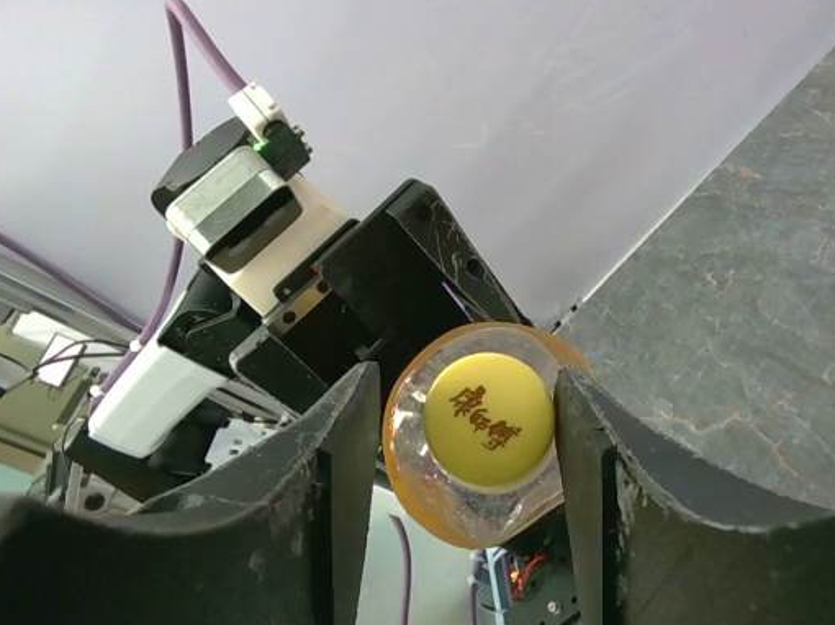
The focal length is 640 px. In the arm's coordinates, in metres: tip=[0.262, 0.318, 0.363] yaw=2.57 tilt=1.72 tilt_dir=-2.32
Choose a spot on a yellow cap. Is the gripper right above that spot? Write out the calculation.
Yellow cap: at (490, 406)
Where the gripper would land: below the picture
Gap right in the picture ~ 0.007 m
Gap up in the picture ~ -0.013 m, ignoring height (the point only appears above the landing spot because of the viewpoint)
Picture right, in the arm's axes = (cos(yaw), sin(yaw)) = (cos(2.57), sin(2.57)) = (-0.841, 0.541)
Picture up, in the arm's axes = (-sin(yaw), cos(yaw)) = (-0.541, -0.841)
Move = gap right * picture right + gap up * picture up = 0.007 * (-0.841, 0.541) + (-0.013) * (-0.541, -0.841) = (0.001, 0.015) m
Target = tip + move = (0.262, 0.318) + (0.001, 0.015) = (0.263, 0.333) m
Distance to move = sqrt(0.001**2 + 0.015**2) = 0.015 m
Lined up (within 0.02 m)? 0.015 < 0.02, so yes
